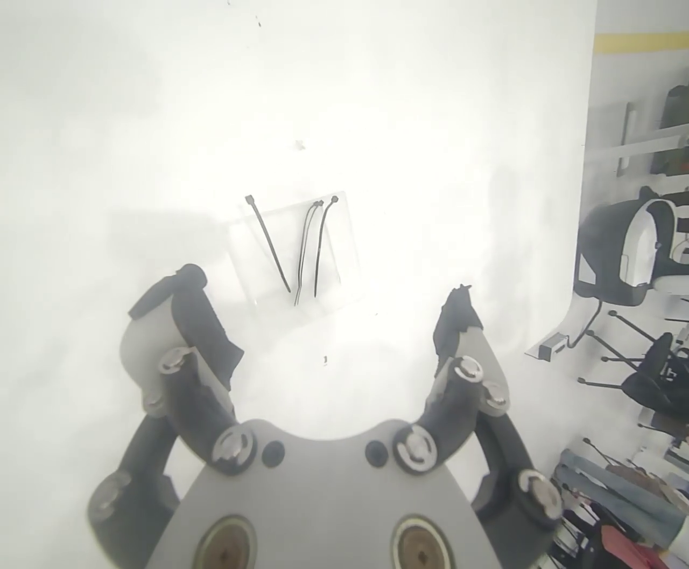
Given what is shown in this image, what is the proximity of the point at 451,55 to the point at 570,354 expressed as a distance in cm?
284.2

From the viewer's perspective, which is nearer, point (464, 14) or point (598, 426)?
point (464, 14)

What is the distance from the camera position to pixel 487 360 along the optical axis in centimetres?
8.8

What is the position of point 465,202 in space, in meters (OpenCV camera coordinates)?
(0.169, -0.101, 0.303)

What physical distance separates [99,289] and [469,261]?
38.8 cm

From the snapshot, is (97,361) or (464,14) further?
(464,14)

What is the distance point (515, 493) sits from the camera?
0.061m

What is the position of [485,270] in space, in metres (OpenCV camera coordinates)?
(0.224, -0.017, 0.349)

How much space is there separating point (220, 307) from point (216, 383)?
0.137 m

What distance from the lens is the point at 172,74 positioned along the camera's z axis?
161 millimetres

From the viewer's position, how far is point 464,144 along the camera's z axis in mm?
281

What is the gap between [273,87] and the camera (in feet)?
0.614

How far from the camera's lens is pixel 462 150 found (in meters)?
0.281

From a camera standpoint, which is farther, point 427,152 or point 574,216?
point 574,216

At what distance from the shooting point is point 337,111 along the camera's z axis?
0.212 metres

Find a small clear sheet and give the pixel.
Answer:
[345, 279]

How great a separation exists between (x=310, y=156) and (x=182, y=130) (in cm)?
9.5

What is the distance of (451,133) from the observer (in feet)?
0.886
